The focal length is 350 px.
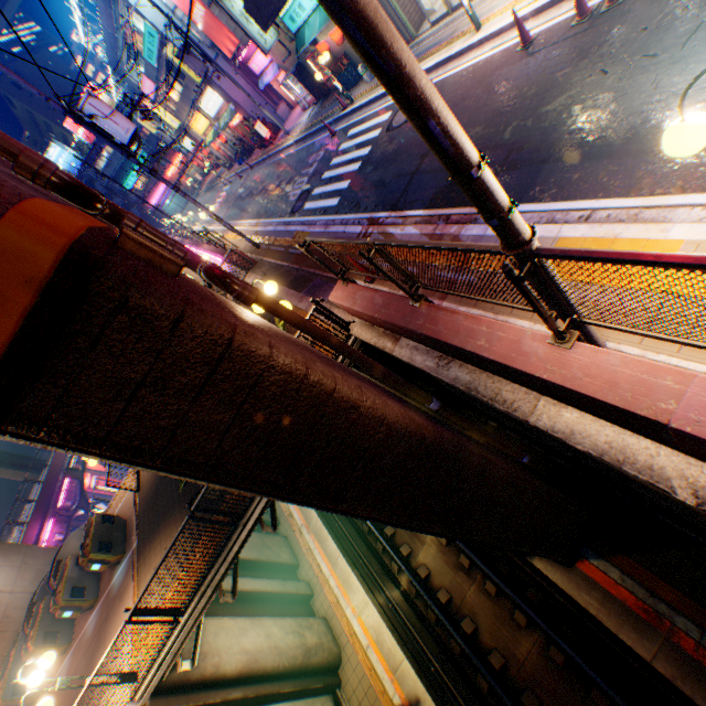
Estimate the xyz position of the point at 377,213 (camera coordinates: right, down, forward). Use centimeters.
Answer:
(73, -411, 1039)

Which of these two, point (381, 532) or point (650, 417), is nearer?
point (650, 417)

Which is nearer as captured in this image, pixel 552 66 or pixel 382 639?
pixel 552 66

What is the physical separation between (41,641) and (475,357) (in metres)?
16.4

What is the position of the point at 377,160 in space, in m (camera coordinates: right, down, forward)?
(0.85, -6.58, 12.07)

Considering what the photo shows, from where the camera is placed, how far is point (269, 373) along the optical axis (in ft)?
10.4

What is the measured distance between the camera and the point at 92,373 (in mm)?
2496

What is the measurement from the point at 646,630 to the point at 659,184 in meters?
8.39

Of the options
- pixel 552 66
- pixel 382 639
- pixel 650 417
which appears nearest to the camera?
pixel 650 417

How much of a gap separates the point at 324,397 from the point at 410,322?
2358 mm

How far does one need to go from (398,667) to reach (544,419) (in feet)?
33.7

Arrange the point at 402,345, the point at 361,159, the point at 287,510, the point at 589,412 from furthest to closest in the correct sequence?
the point at 287,510
the point at 361,159
the point at 402,345
the point at 589,412

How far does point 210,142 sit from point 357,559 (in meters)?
38.5

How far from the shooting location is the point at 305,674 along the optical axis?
10.7 m

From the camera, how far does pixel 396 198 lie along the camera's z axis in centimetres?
998

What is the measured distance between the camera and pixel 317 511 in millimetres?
15453

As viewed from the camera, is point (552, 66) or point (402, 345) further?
point (552, 66)

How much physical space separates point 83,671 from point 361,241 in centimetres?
1455

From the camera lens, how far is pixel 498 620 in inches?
393

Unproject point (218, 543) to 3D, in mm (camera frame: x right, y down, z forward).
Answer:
(-3070, 4359, 8086)

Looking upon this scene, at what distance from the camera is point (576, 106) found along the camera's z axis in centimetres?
657

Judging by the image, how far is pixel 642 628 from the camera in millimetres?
7164

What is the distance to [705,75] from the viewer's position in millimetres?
5035
